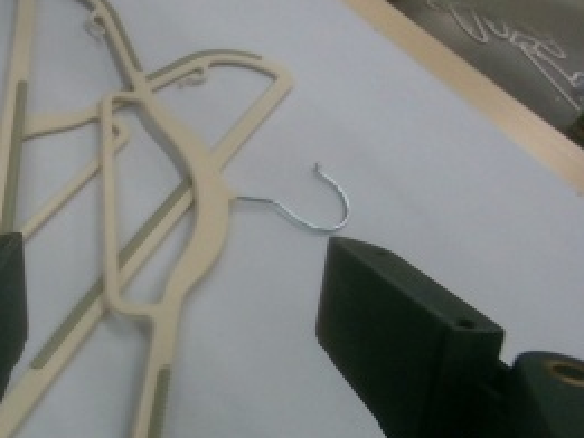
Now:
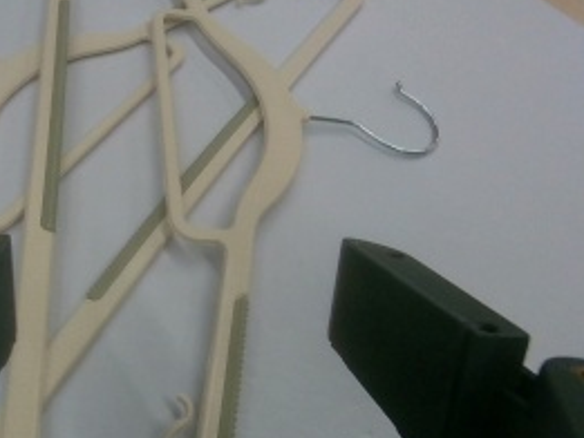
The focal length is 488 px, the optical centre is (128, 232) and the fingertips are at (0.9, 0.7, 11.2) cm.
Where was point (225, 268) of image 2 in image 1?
[152, 341]
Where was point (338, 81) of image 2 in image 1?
[265, 162]
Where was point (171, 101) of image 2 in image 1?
[114, 180]
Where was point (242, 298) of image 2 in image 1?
[166, 368]
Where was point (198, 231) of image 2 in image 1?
[130, 305]
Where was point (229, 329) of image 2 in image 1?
[152, 397]
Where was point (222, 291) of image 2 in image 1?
[148, 362]
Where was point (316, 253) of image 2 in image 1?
[234, 325]
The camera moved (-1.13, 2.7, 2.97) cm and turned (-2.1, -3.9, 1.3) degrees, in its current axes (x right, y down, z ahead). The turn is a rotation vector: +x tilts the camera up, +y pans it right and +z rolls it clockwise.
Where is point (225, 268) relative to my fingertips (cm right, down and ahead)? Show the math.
Same point in image 1: (152, 341)
Lens distortion: small
Corrected for the turn = (152, 341) rotated by (2.1, 3.9, -1.3) degrees = (187, 322)
Parallax in y = 322 - 268 = 54 px
Pixels from centre = 322 - 232 = 90 px
Depth = (focal length × move down - pixels from centre × move ahead) / parallax = (488 × 2.7 - 90 × 2.97) / 54 = (1317.6 - 267.3) / 54 = 1050.3 / 54 = 19.4 cm
Right of the camera = (x - centre x) × depth / focal length = (225 - 128) × 19.4 / 488 = 3.9 cm
Down from the camera = (y - centre y) × depth / focal length = (268 - 232) × 19.4 / 488 = 1.4 cm
Offset = (right, down, depth) - fingertips = (3.9, 1.4, 19.4) - (0.9, 0.7, 11.2) = (3.0, 0.7, 8.2) cm
Between the fingers? no
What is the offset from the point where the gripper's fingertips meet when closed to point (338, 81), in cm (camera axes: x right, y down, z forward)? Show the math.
Same point in image 1: (265, 162)
Lens distortion: small
Corrected for the turn = (265, 162) rotated by (2.1, 3.9, -1.3) degrees = (301, 138)
Parallax in y = 138 - 81 = 57 px
Pixels from centre = 138 - 232 = -94 px
Depth = (focal length × move down - pixels from centre × move ahead) / parallax = (488 × 2.7 - (-94) × 2.97) / 57 = (1317.6 - (-279.18)) / 57 = 1596.78 / 57 = 28.0 cm
Right of the camera ≈ 12.2 cm
Down from the camera ≈ -8.8 cm
Offset = (right, down, depth) - fingertips = (12.2, -8.8, 28.0) - (0.9, 0.7, 11.2) = (11.3, -9.5, 16.8) cm
Between the fingers? no
